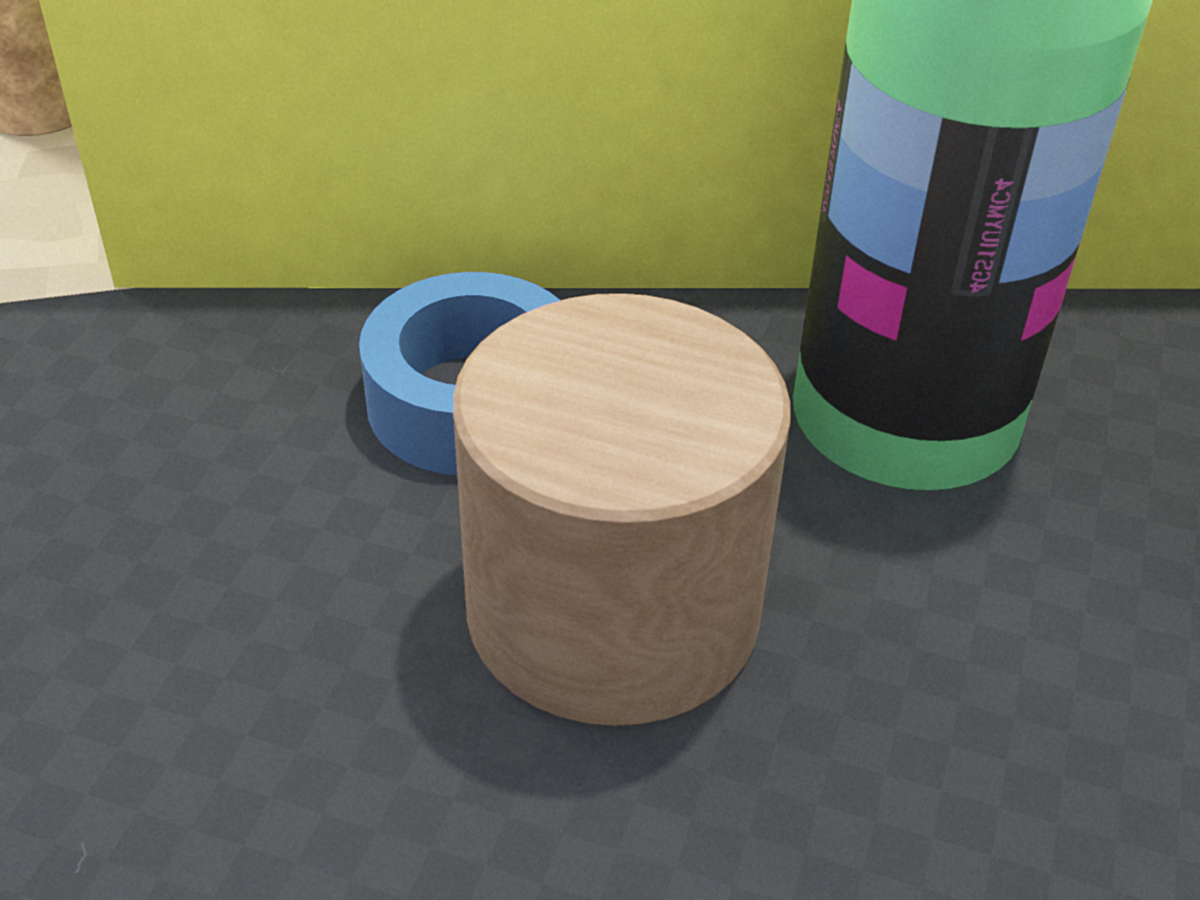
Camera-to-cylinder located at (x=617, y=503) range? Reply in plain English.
The camera is 24 centimetres from the cylinder located at (x=617, y=503).
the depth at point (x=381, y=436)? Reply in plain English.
Close to 33 centimetres.
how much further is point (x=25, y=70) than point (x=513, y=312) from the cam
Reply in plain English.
Estimated 6 centimetres.
